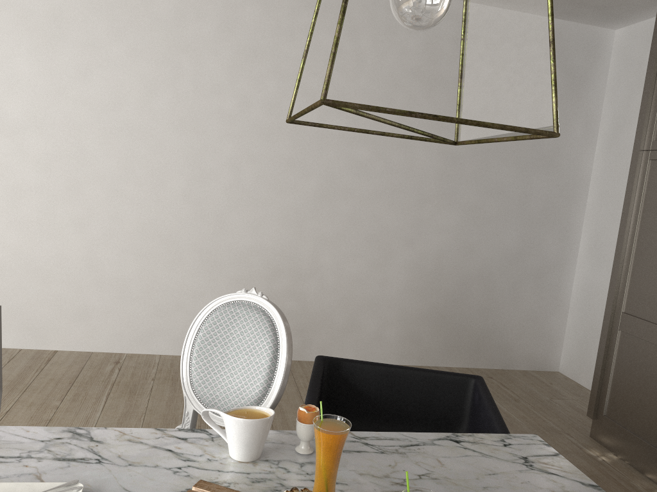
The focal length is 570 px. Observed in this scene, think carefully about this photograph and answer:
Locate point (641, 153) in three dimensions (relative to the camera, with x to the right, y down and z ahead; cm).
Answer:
(152, -45, 276)

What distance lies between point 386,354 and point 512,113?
311cm

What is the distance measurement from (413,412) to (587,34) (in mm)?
3053

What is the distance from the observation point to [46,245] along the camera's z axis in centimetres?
326

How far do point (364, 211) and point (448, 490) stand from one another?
2558 millimetres

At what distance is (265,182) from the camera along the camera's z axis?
3465mm

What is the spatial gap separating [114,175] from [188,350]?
1.91m

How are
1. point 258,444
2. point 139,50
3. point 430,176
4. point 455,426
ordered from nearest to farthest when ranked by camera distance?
point 258,444, point 455,426, point 139,50, point 430,176

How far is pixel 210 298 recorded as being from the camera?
3495 mm

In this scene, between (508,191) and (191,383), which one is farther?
(508,191)

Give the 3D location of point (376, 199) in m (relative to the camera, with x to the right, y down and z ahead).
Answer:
(0.30, -0.30, 3.62)

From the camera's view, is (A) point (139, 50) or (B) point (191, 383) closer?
(B) point (191, 383)

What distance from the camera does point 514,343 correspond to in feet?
13.0

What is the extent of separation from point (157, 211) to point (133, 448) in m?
2.34

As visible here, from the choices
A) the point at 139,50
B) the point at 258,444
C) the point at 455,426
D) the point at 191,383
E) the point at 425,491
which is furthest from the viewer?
the point at 139,50

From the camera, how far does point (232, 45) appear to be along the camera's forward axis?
131 inches

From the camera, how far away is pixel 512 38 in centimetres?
81

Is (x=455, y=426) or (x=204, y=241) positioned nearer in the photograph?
(x=455, y=426)

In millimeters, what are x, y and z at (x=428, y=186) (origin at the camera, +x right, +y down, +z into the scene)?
(645, -388, 3678)

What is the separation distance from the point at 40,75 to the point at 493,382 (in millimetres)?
3260

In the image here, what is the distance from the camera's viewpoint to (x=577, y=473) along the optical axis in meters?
1.30

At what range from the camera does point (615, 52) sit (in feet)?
12.4

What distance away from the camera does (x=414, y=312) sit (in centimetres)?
378
